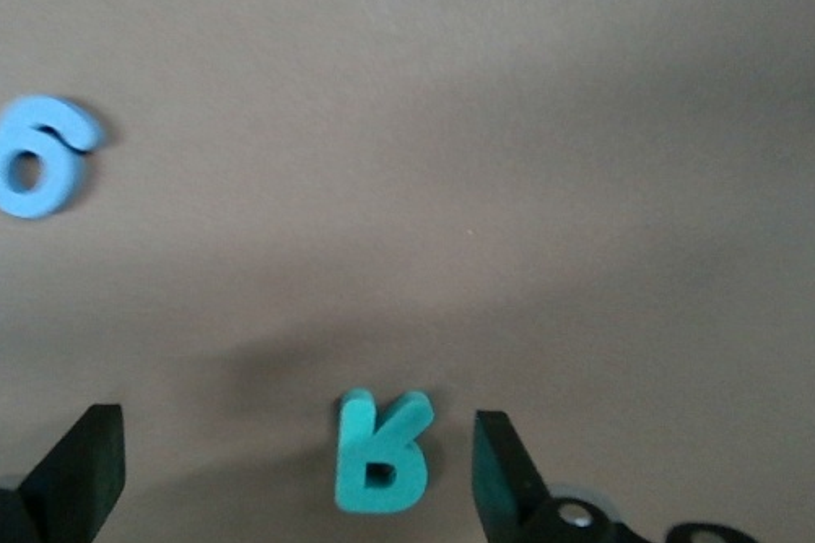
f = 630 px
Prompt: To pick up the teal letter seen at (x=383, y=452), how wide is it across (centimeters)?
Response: Approximately 2.4 cm.

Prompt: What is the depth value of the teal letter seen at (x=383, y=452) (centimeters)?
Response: About 17.4 cm.

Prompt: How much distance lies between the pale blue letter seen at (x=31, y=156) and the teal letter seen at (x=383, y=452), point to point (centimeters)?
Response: Looks like 12.4 cm.

